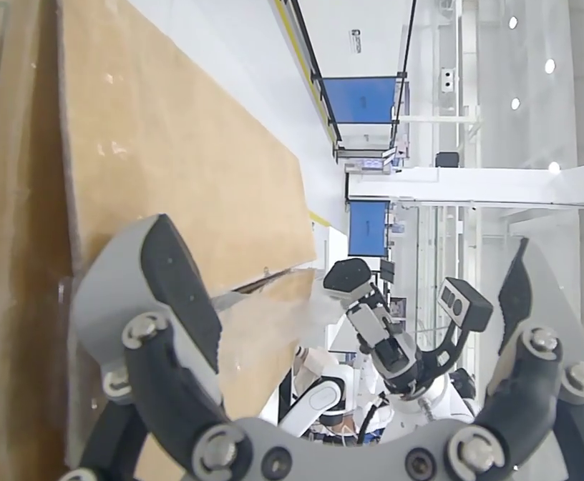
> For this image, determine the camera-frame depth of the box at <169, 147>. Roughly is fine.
163 mm
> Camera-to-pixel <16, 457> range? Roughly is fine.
105 mm
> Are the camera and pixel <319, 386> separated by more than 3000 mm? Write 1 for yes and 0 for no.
0
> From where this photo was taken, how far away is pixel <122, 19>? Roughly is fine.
131 mm
